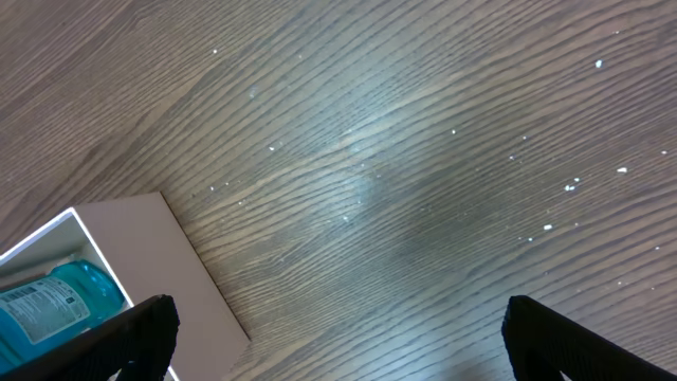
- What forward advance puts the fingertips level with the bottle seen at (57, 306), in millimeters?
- ~172 mm.
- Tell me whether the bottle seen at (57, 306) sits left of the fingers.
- Yes.
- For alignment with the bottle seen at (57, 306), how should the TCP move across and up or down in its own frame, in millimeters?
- 264 mm to the left, then 163 mm down.
